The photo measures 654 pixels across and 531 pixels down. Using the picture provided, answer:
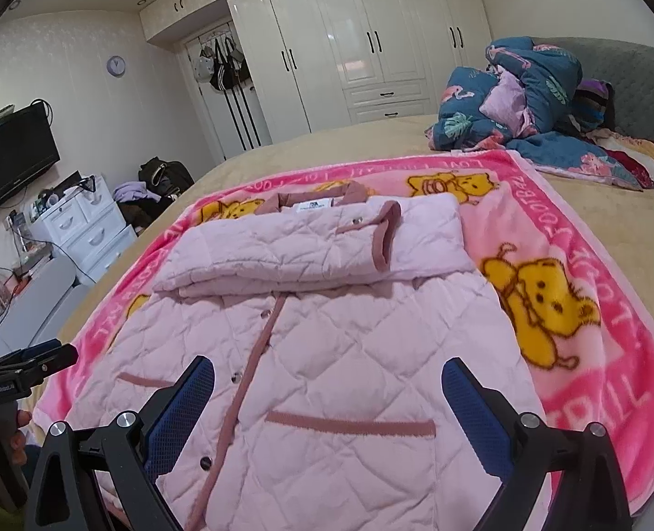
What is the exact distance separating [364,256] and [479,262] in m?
0.18

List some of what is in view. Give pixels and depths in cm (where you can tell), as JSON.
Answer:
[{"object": "grey headboard", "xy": [643, 72]}, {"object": "pink cartoon blanket", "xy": [606, 302]}, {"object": "wall television", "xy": [4, 164]}, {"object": "pale pink quilted jacket", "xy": [330, 348], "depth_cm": 27.6}, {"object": "thick band", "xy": [311, 251]}, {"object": "crumpled dark floral quilt", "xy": [528, 99], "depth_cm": 68.1}]

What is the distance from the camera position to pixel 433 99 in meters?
2.23

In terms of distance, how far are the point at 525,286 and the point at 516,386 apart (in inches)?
6.49

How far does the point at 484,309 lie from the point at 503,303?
0.06 metres

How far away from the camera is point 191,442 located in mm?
207

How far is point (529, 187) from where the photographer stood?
1.652 feet

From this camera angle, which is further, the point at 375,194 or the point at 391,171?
the point at 391,171

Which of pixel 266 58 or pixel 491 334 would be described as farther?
pixel 266 58

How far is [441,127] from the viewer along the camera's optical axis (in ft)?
2.65

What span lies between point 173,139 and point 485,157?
3.01 m

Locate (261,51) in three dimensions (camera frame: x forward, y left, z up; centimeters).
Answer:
(205.5, 61.2, 203.5)

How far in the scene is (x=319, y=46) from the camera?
201.9 cm

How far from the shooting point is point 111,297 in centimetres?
54.9

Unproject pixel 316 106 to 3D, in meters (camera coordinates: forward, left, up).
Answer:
(2.394, 0.104, 1.523)

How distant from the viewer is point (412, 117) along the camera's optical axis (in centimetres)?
155.5

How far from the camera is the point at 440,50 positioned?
6.283 feet

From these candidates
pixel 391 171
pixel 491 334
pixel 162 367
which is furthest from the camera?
pixel 391 171
